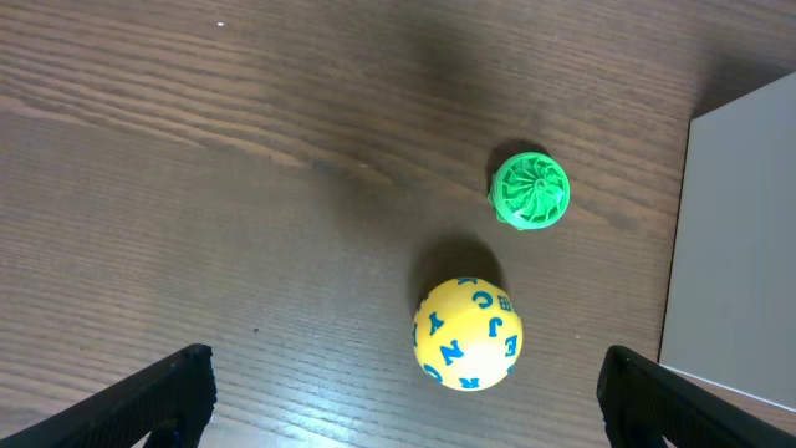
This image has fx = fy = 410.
Using top-left origin pixel coordinates, which of the green disc toy or the yellow ball has the minimum vertical coordinate?
The green disc toy

Sweeping a ruler's edge top-to-bottom across the picture, which object does it meet first, the green disc toy or the yellow ball?
The green disc toy

Within the frame, could more equal-width items be lined up side by side to the right of the green disc toy than to its left?
No

If you push the green disc toy sideways from its left side, as seen from the camera, does it move toward the gripper or away from the gripper?
Away from the gripper

